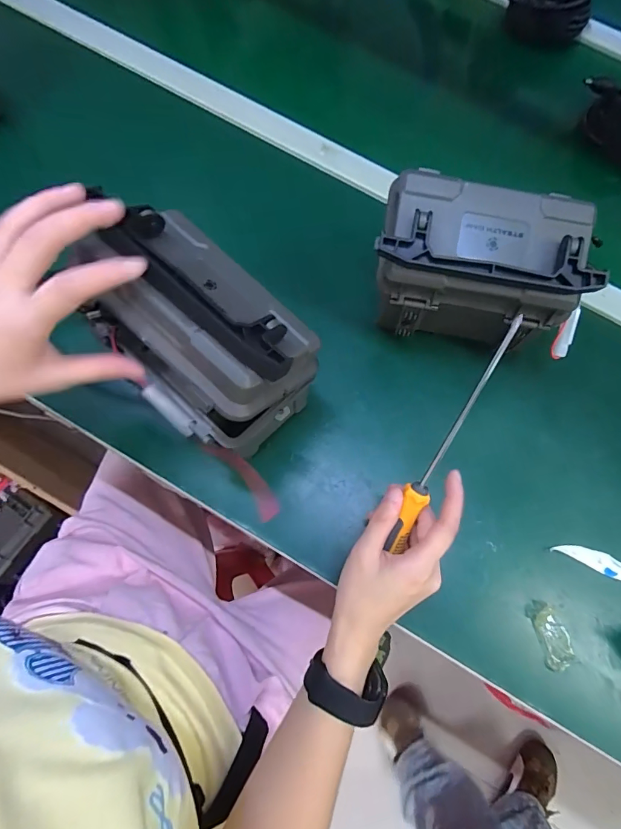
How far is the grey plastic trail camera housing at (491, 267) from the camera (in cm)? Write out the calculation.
Opposite edges: (376, 273), (607, 273)
Actual size ≈ 21.3 cm
Size in pixels = 607 - 376 = 231 px
Focal length ≈ 420 px
Depth = focal length * actual size / size in pixels = 420 * 21.3 / 231 = 38.7 cm
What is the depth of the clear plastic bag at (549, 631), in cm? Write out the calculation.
Opposite edges: (537, 600), (565, 670)
Actual size ≈ 6.6 cm
Size in pixels = sqrt((565 - 537)^2 + (670 - 600)^2) = 75 px
Depth = focal length * actual size / size in pixels = 420 * 6.6 / 75 = 37.0 cm
